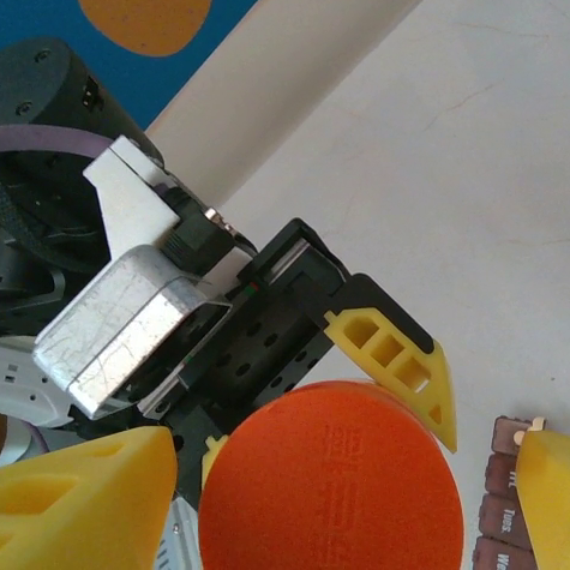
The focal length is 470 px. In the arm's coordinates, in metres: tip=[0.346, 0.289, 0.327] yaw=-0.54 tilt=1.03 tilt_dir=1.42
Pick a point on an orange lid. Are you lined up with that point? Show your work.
Orange lid: at (333, 479)
Spot straight below the gripper: (346, 450)
Gap right in the picture ~ 0.000 m
Gap up in the picture ~ -0.006 m
Picture right, in the arm's axes = (cos(yaw), sin(yaw)) = (cos(-0.54), sin(-0.54)) = (0.858, -0.514)
Picture up, in the arm's axes = (-sin(yaw), cos(yaw)) = (0.514, 0.858)
Move = gap right * picture right + gap up * picture up = 0.000 * (0.858, -0.514) + (-0.006) * (0.514, 0.858) = (-0.003, -0.005) m
Goal = tip + move = (0.346, 0.289) + (-0.003, -0.005) = (0.343, 0.284) m
Length of the move = sqrt((-0.003)**2 + (-0.005)**2) = 0.006 m
Lined up (within 0.02 m)? 0.006 < 0.02, so yes
